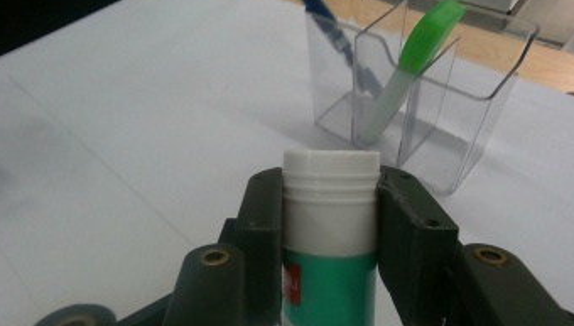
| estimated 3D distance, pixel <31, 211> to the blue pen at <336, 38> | 262mm |
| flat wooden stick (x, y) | not in view |
